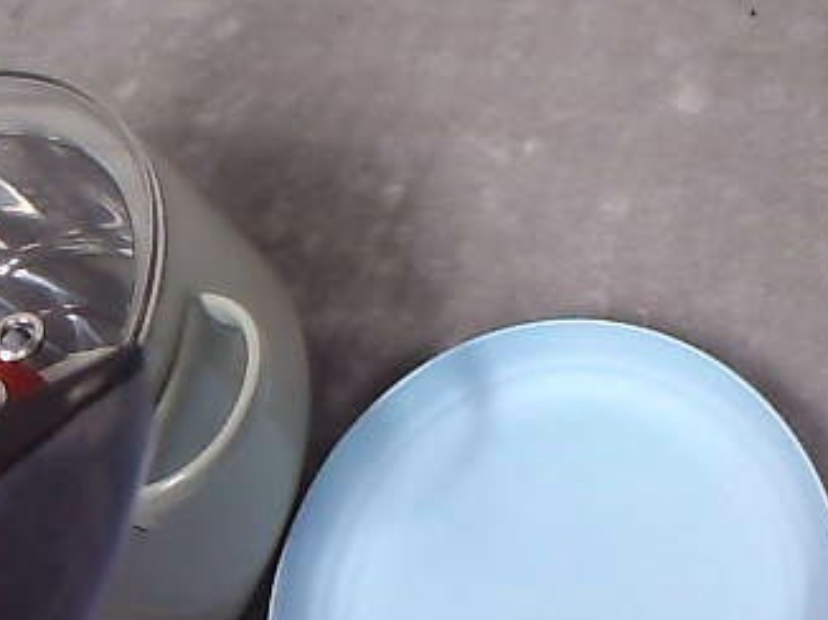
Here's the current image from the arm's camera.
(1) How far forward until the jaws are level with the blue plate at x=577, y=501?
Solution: 23.1 cm
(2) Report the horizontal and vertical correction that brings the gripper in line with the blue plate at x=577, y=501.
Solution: 2.4 cm right, 19.9 cm down
